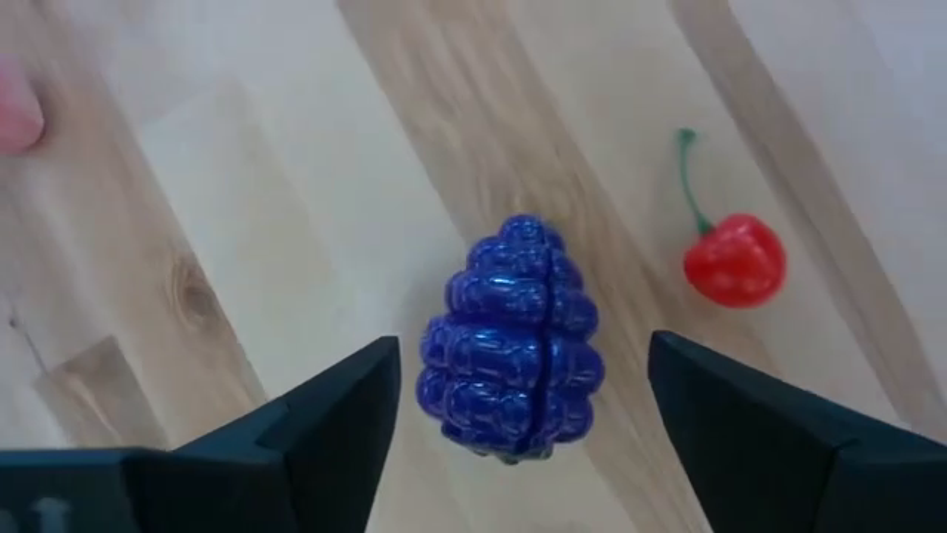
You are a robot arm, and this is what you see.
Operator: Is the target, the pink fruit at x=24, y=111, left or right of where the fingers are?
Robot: left
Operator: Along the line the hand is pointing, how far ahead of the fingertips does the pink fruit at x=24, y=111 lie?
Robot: 77 millimetres
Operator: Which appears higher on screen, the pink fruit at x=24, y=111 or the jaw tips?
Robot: the pink fruit at x=24, y=111
